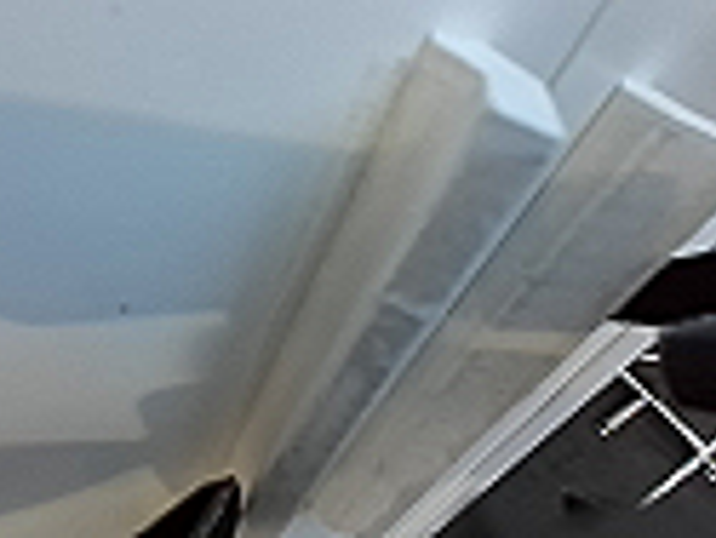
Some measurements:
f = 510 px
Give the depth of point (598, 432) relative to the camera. Roughly 181 cm from the viewpoint.
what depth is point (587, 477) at It's roughly 161 cm from the lens.
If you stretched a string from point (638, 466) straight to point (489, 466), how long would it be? It's about 149 cm.
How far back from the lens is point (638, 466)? Estimated at 175 cm.
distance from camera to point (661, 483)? Roughly 173 cm.
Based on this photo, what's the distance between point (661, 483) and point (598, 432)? approx 22 cm
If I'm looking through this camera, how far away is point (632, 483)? Depth: 168 cm.
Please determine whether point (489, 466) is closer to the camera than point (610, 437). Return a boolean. true
